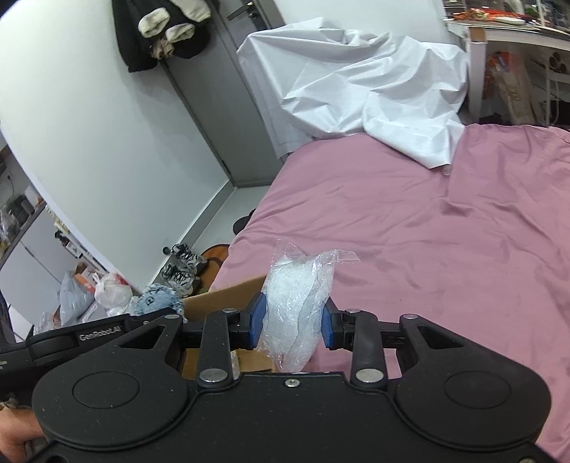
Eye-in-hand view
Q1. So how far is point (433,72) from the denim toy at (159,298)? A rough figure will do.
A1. approximately 0.75 m

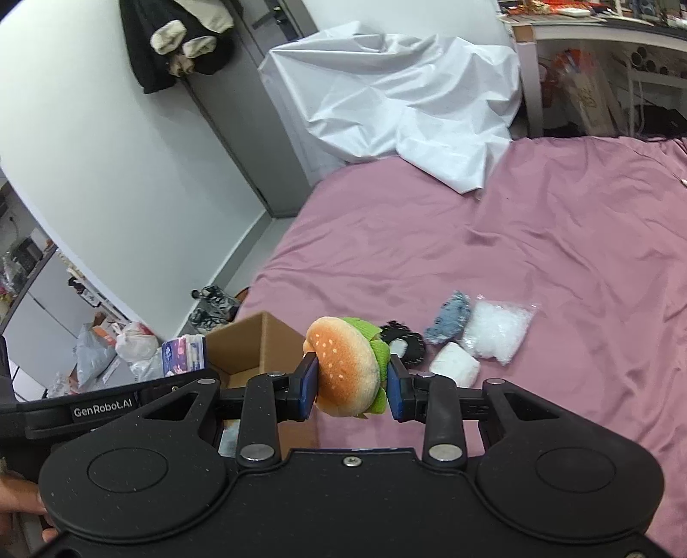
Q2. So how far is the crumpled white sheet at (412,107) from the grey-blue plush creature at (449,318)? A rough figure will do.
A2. approximately 0.56 m

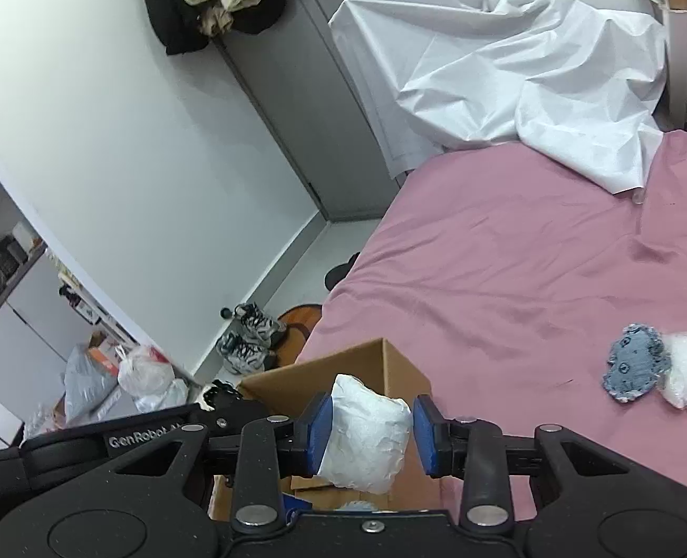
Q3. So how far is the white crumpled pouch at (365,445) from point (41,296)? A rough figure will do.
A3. approximately 2.39 m

